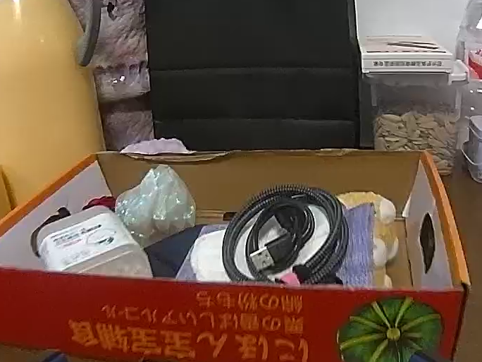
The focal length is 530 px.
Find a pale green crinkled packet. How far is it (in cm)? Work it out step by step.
Location: (161, 194)
Endpoints: (139, 183), (176, 232)
Apparent size = √((176 - 139)² + (232 - 183)²) = 61 px
Real size ≈ 5.0 cm
Distance from the camera = focal length × real size / apparent size = 530 × 5.0 / 61 = 43.4 cm
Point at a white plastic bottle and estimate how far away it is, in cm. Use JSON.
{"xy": [90, 243], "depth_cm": 34.1}
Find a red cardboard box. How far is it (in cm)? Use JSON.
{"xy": [171, 326], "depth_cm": 30.2}
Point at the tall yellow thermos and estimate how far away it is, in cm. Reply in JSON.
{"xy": [30, 70], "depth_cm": 49.7}
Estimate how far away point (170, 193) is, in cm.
42.3
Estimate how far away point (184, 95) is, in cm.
63.5
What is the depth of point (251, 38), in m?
0.58
